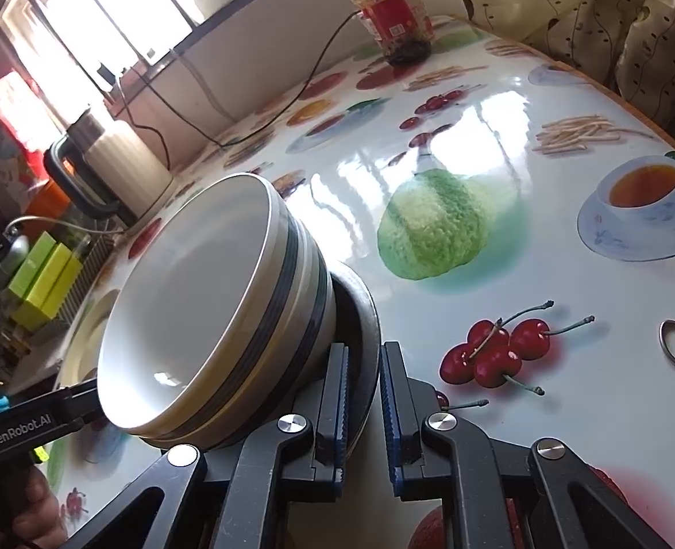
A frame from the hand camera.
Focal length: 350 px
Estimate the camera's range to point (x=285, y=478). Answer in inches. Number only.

2.6

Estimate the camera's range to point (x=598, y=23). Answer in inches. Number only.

11.2

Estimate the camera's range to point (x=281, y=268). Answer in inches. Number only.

3.9

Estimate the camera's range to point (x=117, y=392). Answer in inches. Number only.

4.8

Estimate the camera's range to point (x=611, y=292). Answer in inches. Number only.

4.5

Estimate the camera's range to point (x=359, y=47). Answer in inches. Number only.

22.3

